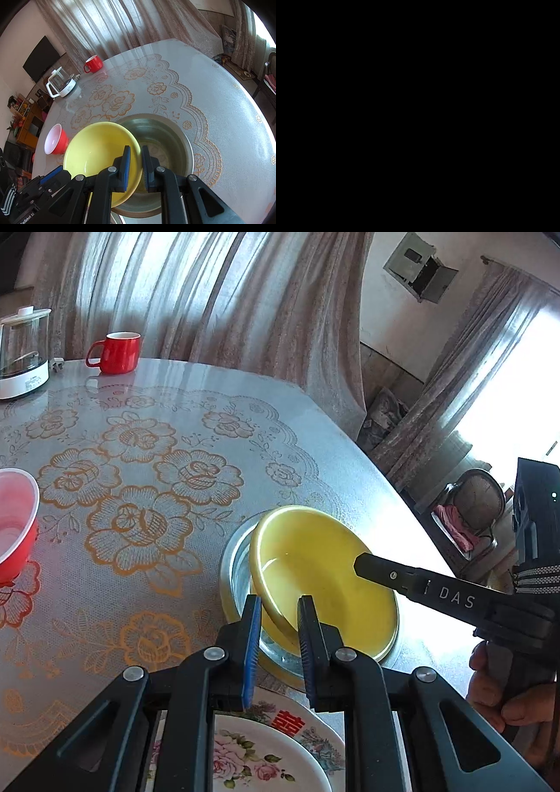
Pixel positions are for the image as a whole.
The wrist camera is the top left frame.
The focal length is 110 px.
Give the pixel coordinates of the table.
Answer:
(233, 112)

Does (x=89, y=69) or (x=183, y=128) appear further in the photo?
(x=89, y=69)

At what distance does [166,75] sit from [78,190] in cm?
35.0

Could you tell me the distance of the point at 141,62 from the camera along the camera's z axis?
0.416 meters

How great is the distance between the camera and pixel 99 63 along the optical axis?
1.735 feet

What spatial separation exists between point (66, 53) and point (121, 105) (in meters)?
1.910

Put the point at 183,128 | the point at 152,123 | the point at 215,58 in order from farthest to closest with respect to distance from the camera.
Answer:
the point at 215,58, the point at 183,128, the point at 152,123

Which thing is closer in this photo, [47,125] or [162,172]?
[162,172]

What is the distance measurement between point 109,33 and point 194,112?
1.670m

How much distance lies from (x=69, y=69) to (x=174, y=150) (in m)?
2.178

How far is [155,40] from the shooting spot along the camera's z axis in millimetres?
1240

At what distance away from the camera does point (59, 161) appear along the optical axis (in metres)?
0.273

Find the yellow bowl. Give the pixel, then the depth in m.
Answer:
(96,151), 0.158 m

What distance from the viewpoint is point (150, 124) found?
18.5 centimetres

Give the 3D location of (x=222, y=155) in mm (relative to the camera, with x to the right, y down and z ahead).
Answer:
(163, 67, 142)

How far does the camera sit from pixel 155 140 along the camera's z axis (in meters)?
0.201

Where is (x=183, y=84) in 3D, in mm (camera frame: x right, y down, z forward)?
(138, -103, 267)

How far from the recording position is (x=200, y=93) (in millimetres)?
231

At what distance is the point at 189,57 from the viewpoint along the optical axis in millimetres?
334

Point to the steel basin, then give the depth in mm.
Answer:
(165,138), 177 mm
